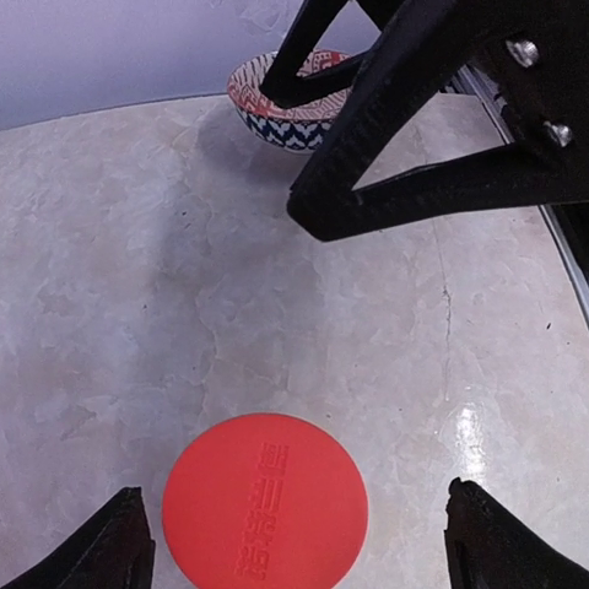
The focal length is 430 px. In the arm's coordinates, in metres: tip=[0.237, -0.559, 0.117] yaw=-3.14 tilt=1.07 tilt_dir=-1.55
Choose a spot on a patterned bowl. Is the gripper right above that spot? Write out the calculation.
Patterned bowl: at (297, 129)
Where the gripper would land: (297, 509)
Error right in the image: about 0.002 m
Error up in the image: about 0.236 m
Image right, in the arm's axes = (cos(yaw), sin(yaw)) = (cos(-3.14), sin(-3.14)) = (-1.000, -0.002)
Image up, in the arm's axes = (-sin(yaw), cos(yaw)) = (0.002, -1.000)
Move = error right * image right + error up * image up = 0.002 * (-1.000, -0.002) + 0.236 * (0.002, -1.000) = (-0.002, -0.236) m
Goal = tip + move = (0.237, -0.559) + (-0.002, -0.236) = (0.235, -0.795) m
Distance to move = sqrt((-0.002)^2 + (-0.236)^2) = 0.236 m
Lined up (within 0.02 m)? 0.236 >= 0.02, so no
